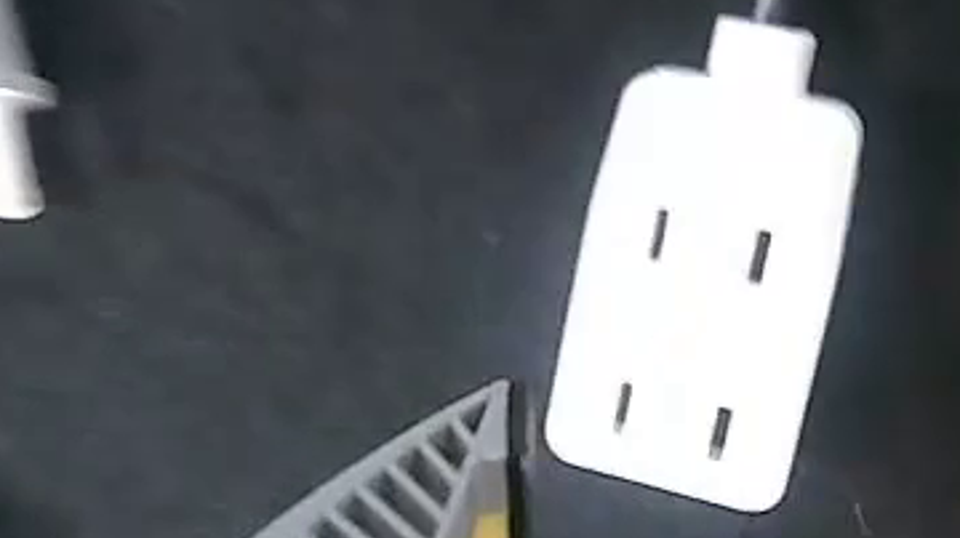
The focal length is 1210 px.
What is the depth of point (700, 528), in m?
0.164
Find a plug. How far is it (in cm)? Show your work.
Pixel: (708, 267)
Endpoints: (655, 486), (765, 25)
Size in the image = sqrt((765 - 655)^2 + (486 - 25)^2) = 474 px
Physical size ≈ 5.5 cm
Depth = focal length * physical size / size in the image = 1210 * 5.5 / 474 = 14.0 cm
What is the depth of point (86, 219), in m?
0.175
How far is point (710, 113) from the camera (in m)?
0.138
